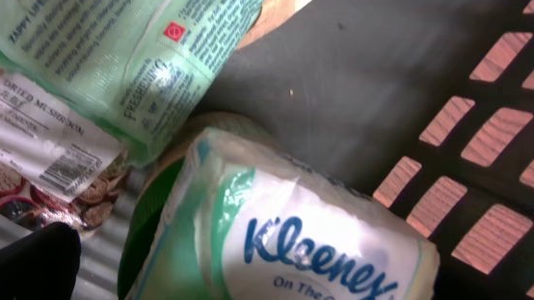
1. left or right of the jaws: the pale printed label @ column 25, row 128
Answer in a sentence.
Relative to the end effector, the pale printed label @ column 25, row 128 falls on the left.
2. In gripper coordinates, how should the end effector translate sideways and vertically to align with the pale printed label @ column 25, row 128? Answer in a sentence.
It's 72 mm left and 23 mm up in the gripper's frame.
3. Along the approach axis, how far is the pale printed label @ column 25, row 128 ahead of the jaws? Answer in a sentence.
Along the gripper's pointing direction, the pale printed label @ column 25, row 128 lies ahead of the fingertips by 31 mm.
